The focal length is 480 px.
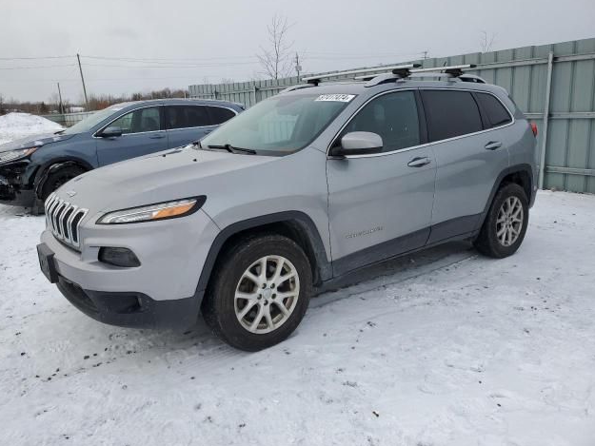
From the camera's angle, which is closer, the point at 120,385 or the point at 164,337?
the point at 120,385

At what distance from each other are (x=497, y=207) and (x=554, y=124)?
4.65 metres

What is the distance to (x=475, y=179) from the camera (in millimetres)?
4484

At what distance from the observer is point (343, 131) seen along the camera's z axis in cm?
362

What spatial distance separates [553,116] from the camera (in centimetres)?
839

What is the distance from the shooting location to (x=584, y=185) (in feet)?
27.0

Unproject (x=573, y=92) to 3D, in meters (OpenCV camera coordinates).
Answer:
(4.59, -2.17, 8.04)

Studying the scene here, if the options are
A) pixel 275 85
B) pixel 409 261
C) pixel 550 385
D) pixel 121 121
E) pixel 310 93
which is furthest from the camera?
pixel 275 85

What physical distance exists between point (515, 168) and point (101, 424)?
434cm

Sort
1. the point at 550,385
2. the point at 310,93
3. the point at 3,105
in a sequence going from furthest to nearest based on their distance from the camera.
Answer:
the point at 3,105 → the point at 310,93 → the point at 550,385

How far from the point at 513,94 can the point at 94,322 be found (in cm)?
822

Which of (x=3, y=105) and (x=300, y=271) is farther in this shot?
(x=3, y=105)

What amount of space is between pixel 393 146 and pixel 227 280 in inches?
71.2

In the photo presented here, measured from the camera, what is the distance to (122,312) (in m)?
2.87

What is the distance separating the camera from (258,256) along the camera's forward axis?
122 inches

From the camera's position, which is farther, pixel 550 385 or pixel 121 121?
pixel 121 121

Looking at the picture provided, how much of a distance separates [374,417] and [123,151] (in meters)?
6.65

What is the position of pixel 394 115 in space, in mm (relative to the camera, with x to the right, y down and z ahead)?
(803, -890, 3995)

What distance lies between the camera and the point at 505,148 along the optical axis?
188 inches

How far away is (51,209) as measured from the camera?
344 cm

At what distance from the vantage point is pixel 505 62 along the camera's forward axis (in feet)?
29.1

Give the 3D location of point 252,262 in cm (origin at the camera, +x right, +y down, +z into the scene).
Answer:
(-29, 26, 308)

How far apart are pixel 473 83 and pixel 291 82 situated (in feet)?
28.0
